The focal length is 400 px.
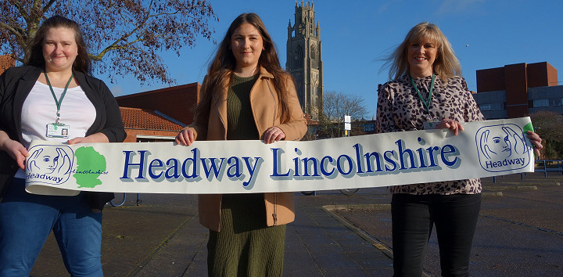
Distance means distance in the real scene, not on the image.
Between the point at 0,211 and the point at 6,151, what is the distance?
0.33 m

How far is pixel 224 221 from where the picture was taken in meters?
2.41

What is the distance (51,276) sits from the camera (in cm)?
402

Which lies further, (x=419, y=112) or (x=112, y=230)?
(x=112, y=230)

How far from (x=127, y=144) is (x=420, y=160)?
2.01 m

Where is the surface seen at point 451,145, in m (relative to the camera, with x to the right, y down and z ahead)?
(1.18, 0.05, 2.79)

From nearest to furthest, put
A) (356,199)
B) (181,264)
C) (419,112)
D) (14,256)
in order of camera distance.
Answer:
(14,256) → (419,112) → (181,264) → (356,199)

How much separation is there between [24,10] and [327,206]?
7384 millimetres

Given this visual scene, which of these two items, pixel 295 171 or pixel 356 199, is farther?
pixel 356 199

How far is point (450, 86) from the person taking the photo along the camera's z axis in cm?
268

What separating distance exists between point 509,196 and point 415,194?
11.8 meters

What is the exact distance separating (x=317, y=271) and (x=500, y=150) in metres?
2.28

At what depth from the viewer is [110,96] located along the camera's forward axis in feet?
8.71

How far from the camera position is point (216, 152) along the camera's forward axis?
8.65 feet

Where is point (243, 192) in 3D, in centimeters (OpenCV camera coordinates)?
(-24, 34, 250)

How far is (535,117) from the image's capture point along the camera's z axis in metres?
47.0

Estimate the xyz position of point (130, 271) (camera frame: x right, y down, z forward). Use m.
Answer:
(-1.59, 1.40, 4.22)

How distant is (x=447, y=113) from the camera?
104 inches

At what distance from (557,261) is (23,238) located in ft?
17.1

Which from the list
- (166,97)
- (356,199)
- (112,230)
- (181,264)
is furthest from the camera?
(166,97)

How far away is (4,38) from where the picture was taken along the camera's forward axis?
23.5 ft

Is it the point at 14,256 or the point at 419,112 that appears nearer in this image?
the point at 14,256

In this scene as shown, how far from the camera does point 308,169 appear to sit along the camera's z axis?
2.71 m
